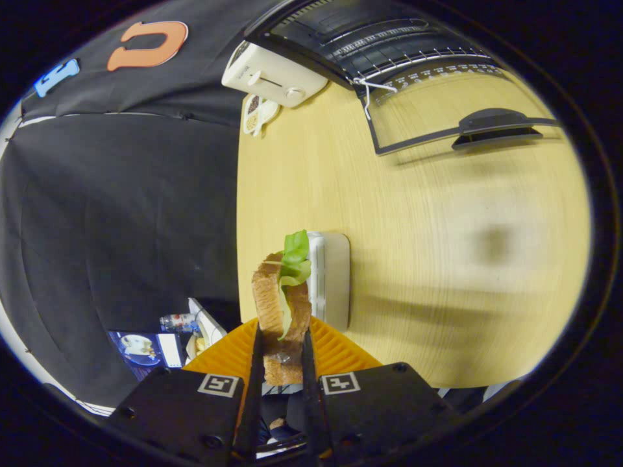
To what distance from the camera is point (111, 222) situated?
515 millimetres

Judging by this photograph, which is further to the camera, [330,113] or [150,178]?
[150,178]

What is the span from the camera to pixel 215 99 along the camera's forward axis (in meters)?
0.557

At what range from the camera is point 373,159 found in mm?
238

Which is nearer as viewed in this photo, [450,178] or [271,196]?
[450,178]

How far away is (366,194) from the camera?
0.802ft

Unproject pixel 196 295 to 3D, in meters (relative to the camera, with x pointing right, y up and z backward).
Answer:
(-0.476, -0.298, -0.760)

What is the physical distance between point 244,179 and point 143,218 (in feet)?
1.565

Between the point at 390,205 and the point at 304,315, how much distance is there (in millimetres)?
163

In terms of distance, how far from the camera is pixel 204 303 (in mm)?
781

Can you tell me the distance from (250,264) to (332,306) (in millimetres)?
264

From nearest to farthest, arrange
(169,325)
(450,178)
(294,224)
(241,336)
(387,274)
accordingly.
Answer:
(241,336) < (450,178) < (387,274) < (294,224) < (169,325)

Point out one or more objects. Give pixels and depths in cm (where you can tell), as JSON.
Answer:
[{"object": "open black toaster oven", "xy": [381, 45]}, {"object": "pale wooden table", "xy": [420, 259], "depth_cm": 19.0}]

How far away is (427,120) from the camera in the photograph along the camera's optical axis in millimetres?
180

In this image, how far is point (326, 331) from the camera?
0.381 feet

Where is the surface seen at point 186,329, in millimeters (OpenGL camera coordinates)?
(-450, -411, -608)

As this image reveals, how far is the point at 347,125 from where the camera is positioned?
0.867 feet

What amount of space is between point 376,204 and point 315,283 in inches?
4.77
